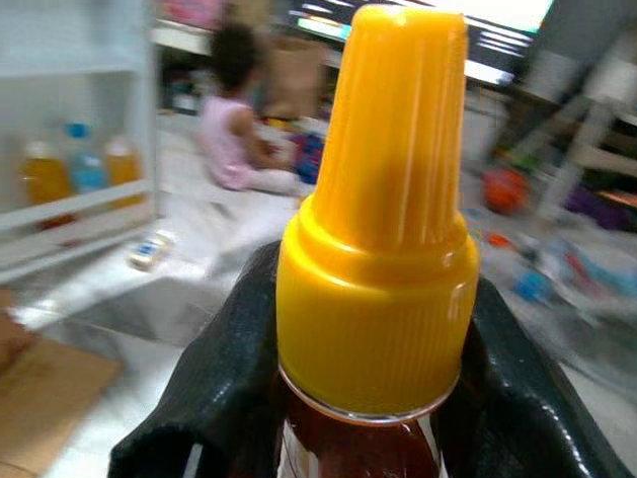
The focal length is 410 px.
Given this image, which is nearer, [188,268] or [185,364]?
[185,364]

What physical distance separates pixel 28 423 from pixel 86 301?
0.29 metres

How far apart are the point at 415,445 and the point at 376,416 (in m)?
0.01

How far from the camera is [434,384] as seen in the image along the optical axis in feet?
0.20

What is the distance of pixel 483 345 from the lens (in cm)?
6.3

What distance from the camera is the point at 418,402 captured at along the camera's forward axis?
0.06 m

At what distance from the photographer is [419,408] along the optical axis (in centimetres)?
6.3

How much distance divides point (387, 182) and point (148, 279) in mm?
1135

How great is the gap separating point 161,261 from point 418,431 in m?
1.17

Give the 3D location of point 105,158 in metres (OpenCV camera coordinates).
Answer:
(-0.443, -0.168, 0.845)

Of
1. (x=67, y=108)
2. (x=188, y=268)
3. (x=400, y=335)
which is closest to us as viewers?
(x=400, y=335)

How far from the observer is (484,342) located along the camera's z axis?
0.06m

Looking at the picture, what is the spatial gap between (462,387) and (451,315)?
0.050ft

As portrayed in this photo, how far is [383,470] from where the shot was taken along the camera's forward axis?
66 mm

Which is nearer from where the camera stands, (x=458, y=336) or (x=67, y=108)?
(x=458, y=336)

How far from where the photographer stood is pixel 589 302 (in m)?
1.07

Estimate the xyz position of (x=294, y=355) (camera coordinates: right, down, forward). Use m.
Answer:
(-0.004, 0.018, 0.062)

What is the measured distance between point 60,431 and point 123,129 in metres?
0.62

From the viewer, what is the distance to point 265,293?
0.230ft

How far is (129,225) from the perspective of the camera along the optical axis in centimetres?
91.9

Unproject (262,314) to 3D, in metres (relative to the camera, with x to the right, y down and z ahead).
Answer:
(-0.009, 0.012, 0.066)

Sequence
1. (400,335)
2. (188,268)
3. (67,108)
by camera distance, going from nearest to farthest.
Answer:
(400,335) → (67,108) → (188,268)
